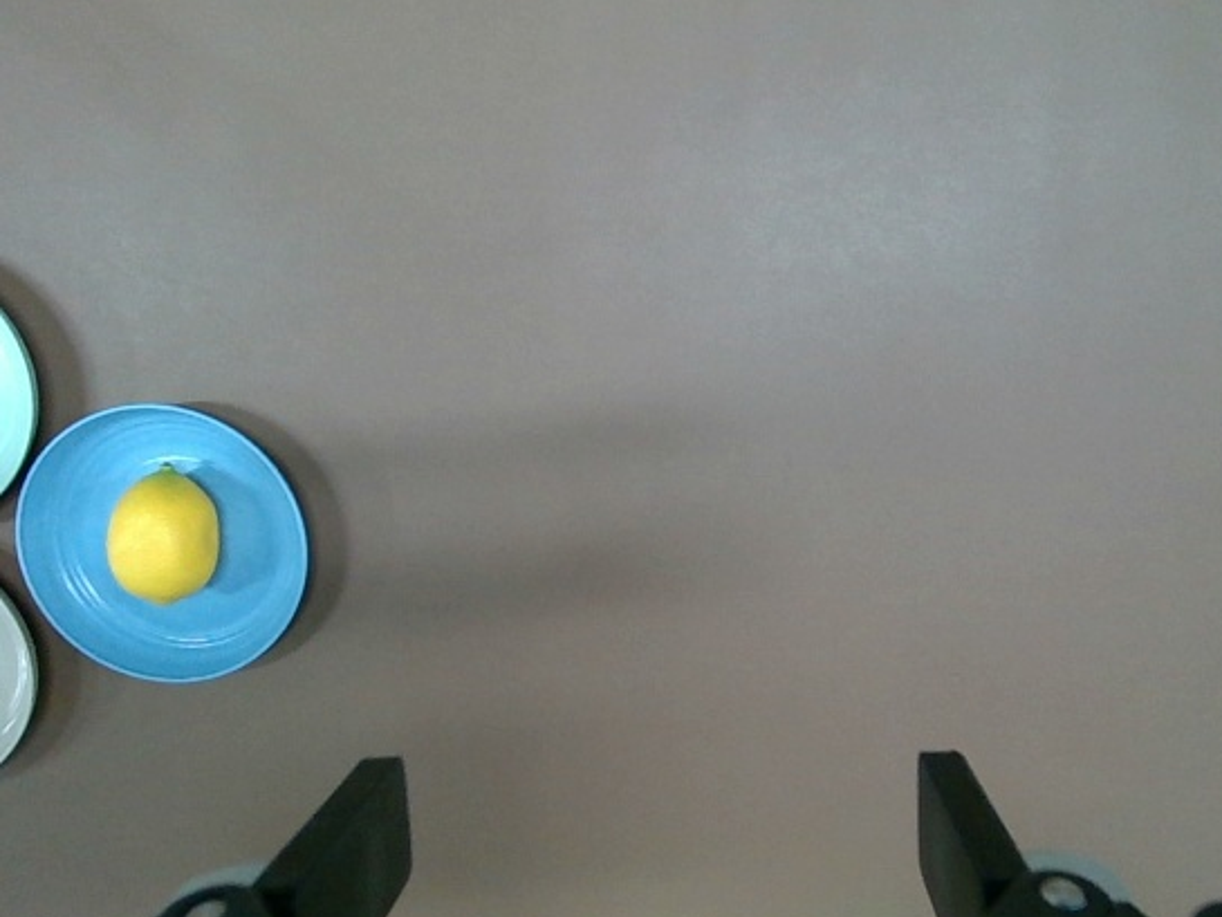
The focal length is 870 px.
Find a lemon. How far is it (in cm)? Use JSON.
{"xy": [164, 536], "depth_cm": 55.1}
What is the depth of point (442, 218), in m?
0.579
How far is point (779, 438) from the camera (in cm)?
60.6
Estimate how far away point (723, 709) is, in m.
0.639
